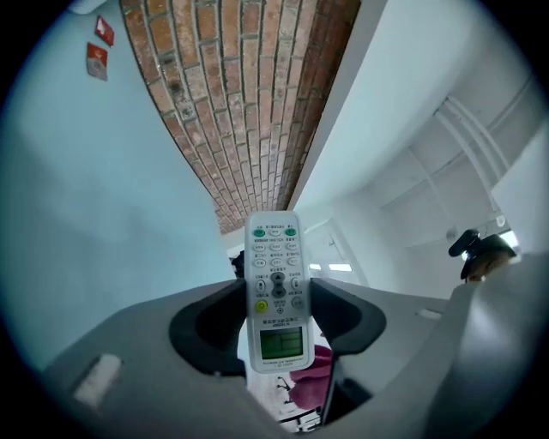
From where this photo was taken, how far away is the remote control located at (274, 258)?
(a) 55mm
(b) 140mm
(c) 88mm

(c)

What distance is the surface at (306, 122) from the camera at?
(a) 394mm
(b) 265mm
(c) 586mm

(c)

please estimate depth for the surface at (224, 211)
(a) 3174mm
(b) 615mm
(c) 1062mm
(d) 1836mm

(c)

